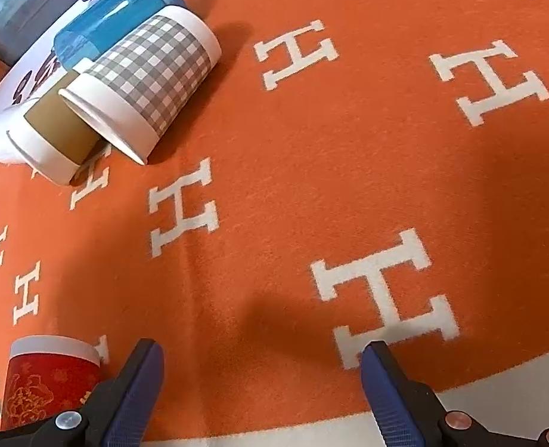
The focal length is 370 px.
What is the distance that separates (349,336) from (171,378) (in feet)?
0.295

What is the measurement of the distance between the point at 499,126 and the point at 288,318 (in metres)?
0.126

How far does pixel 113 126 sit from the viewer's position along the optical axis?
0.177 metres

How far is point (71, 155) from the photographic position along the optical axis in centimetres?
23.8

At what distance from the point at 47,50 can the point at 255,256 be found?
2.043 feet

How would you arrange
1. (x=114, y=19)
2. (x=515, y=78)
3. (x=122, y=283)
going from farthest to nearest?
(x=114, y=19)
(x=122, y=283)
(x=515, y=78)

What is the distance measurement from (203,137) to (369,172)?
104mm

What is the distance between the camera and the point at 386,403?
82mm

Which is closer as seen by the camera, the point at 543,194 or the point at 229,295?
the point at 543,194

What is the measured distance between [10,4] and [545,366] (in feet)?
3.213

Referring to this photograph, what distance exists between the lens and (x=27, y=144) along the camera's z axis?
212mm

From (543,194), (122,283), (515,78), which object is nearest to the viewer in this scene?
(543,194)

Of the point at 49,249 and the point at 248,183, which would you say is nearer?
the point at 248,183

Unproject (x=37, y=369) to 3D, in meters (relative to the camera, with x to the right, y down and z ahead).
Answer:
(-0.116, 0.069, 0.142)

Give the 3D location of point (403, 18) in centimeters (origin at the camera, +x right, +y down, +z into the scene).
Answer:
(7.5, -12.1, 18.1)

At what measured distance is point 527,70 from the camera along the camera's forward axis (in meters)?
0.137

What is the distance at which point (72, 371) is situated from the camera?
0.493 feet

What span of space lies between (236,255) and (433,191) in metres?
0.093

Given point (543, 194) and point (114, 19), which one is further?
point (114, 19)

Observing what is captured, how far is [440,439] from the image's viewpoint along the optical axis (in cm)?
6.0

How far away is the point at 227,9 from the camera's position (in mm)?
262

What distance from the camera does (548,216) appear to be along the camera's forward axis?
0.377ft

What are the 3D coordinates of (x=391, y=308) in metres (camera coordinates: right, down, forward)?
(0.045, 0.032, 0.132)
